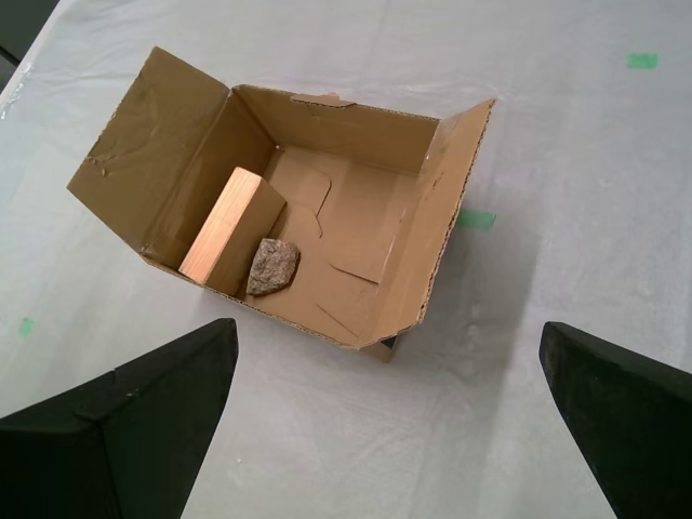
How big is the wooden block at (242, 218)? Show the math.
True size ≈ 12.1 cm
Edge pixels: (205, 284), (264, 179)
Size in pixels = √((264 - 205)² + (284 - 179)²) = 120 px
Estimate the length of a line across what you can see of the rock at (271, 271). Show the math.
True size ≈ 6.0 cm
Edge pixels: (265, 295), (281, 241)
Size in pixels = √((281 - 265)² + (295 - 241)²) = 56 px
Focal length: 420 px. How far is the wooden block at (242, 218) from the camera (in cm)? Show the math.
Depth = focal length × true size / size in pixels = 420 × 12.1 / 120 = 42.4 cm
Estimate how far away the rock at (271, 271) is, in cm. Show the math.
Depth = focal length × true size / size in pixels = 420 × 6.0 / 56 = 45.0 cm
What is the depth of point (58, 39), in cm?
76.9
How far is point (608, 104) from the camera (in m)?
0.422
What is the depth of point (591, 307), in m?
0.366
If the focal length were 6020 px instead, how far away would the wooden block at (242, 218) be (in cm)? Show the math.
Depth = focal length × true size / size in pixels = 6020 × 12.1 / 120 = 607.0 cm
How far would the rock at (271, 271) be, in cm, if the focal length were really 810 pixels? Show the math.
Depth = focal length × true size / size in pixels = 810 × 6.0 / 56 = 86.8 cm
